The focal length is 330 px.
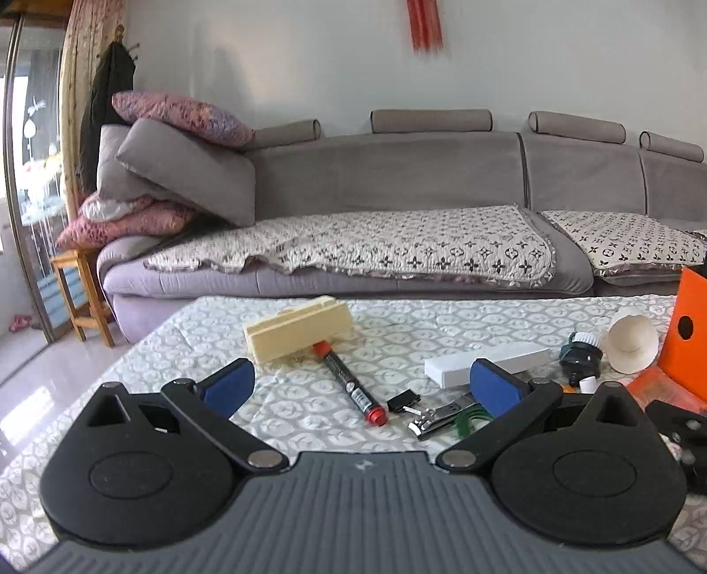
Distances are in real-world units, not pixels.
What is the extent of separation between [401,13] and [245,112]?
2.863ft

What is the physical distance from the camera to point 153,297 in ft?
2.795

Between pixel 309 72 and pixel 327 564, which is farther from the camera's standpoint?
pixel 309 72

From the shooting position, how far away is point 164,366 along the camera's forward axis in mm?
287

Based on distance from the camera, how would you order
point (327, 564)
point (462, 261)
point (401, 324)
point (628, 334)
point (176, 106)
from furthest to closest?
point (176, 106), point (462, 261), point (401, 324), point (628, 334), point (327, 564)

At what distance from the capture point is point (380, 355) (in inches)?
11.72

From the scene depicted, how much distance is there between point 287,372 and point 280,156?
1.279 m

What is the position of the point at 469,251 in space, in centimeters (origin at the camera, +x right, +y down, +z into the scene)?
(23.3, -7.1, 71.7)

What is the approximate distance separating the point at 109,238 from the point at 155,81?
109.4cm

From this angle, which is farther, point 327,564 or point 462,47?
point 462,47

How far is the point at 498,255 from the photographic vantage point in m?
0.694

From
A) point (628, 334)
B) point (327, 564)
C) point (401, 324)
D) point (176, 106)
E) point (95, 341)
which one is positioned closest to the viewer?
point (327, 564)

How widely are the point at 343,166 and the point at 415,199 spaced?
1.088 feet

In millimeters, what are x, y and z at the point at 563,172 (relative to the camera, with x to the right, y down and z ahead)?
(854, -477, 1184)

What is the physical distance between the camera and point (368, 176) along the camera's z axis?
133.1 centimetres

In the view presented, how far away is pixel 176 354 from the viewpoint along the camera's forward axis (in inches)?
12.09

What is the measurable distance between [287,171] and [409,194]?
54.0 centimetres

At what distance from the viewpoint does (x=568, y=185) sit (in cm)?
119.3

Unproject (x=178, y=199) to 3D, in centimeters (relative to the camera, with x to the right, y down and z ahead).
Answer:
(-67.4, -30.1, 102.1)

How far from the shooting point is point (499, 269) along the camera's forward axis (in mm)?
678

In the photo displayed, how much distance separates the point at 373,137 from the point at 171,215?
33.50 inches

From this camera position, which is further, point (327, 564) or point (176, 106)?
point (176, 106)

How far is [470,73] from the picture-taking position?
3.856ft
